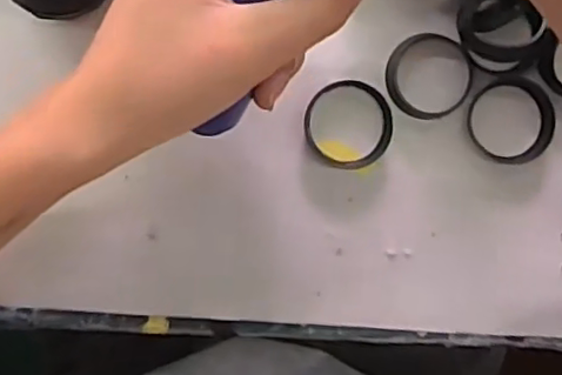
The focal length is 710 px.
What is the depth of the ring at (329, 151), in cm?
35.4
